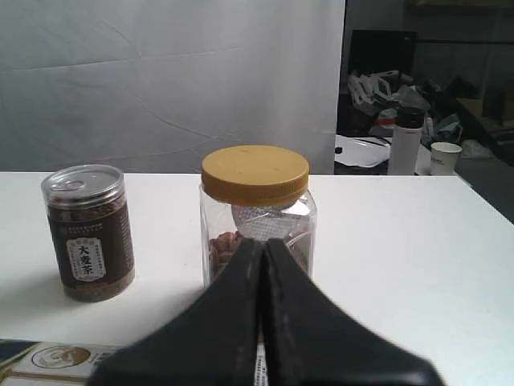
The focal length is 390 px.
distance from camera to the tan-lidded jar at (x=254, y=174) (m) ... 0.326
max dimension of the dark can at (x=87, y=232) (m) ... 0.144
range to the dark can at (x=87, y=232) (m) ... 0.387
